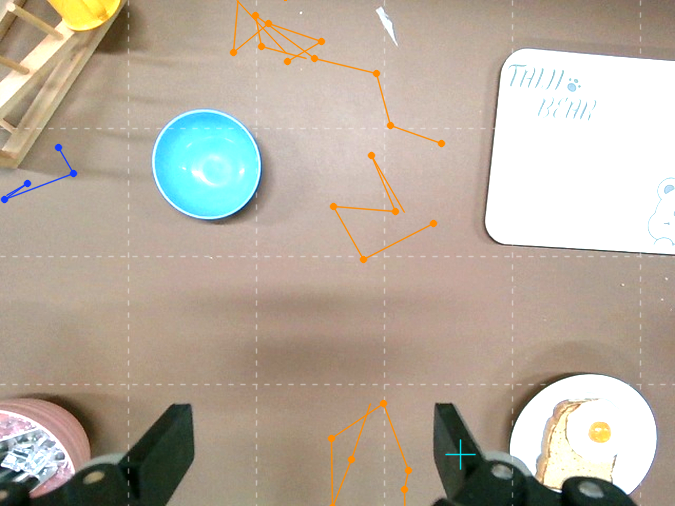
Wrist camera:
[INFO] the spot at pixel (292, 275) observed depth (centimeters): 58.5
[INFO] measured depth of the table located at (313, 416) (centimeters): 61.4
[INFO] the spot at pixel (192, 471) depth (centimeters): 61.9
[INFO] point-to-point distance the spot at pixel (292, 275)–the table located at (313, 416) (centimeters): 21.8
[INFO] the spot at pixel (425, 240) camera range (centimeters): 58.6
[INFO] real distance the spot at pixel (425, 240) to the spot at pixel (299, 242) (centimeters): 18.1
